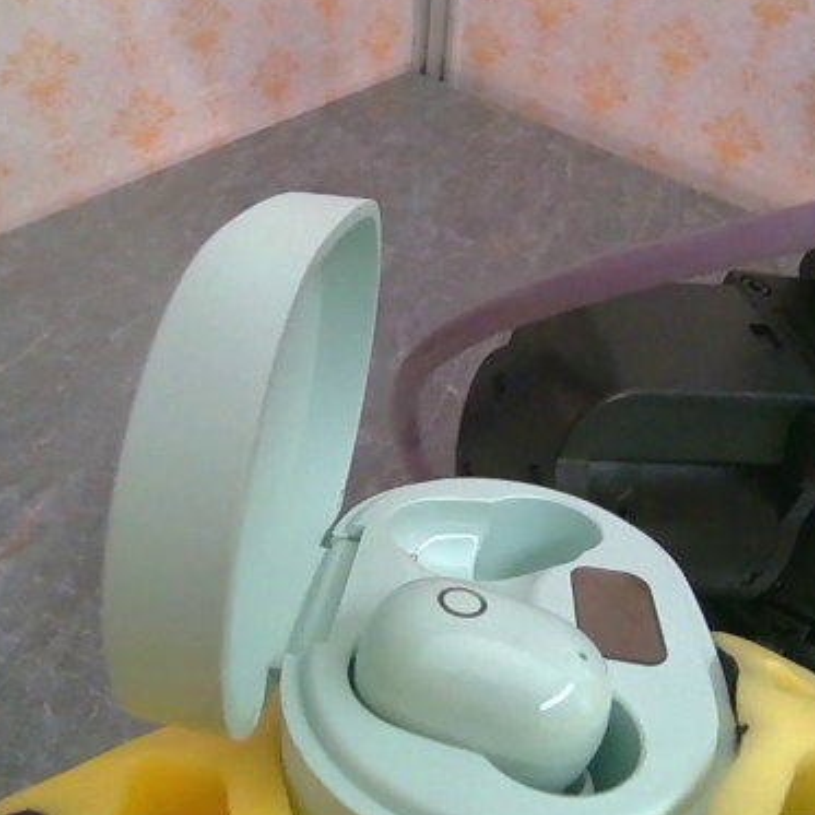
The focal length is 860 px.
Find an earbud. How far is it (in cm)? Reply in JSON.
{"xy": [462, 665], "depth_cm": 6.9}
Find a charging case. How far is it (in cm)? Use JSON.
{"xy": [228, 429], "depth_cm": 6.3}
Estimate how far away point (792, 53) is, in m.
0.716
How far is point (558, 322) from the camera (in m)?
0.170
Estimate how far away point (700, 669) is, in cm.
8.0
